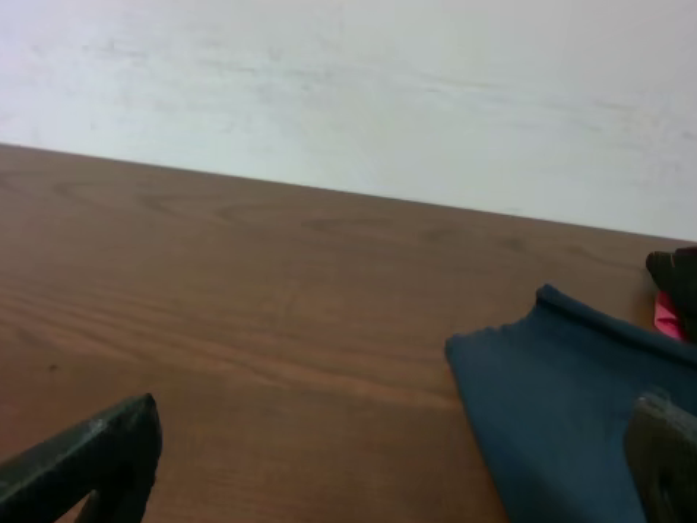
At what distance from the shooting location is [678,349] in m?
0.329

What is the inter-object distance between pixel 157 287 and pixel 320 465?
9.06 inches

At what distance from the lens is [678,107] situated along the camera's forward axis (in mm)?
500

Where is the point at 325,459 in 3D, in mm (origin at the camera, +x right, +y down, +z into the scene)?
(-13, 118, 285)

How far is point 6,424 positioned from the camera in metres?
0.299

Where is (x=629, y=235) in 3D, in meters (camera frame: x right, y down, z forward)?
(0.355, -0.032, 0.568)

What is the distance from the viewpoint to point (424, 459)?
0.286 metres

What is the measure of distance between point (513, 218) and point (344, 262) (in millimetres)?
252

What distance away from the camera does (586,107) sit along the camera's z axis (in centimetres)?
52.0

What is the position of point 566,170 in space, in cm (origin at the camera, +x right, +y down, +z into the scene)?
(26.7, -11.2, 55.8)

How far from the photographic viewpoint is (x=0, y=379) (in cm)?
32.9

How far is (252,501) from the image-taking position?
0.859 ft

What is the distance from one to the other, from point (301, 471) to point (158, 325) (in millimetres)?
176

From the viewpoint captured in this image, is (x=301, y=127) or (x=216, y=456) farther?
(x=301, y=127)

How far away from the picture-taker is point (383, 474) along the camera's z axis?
27.8 cm

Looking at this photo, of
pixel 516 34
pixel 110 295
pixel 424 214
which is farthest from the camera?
pixel 424 214

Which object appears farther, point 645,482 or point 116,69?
point 116,69

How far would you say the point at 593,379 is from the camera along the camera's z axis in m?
0.333

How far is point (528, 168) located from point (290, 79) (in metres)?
0.310

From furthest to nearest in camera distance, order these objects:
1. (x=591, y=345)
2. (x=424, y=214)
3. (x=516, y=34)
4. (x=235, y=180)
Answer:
1. (x=235, y=180)
2. (x=424, y=214)
3. (x=516, y=34)
4. (x=591, y=345)

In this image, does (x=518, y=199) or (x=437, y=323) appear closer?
(x=437, y=323)

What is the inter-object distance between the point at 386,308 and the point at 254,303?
11.3cm

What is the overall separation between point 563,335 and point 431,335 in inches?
4.27
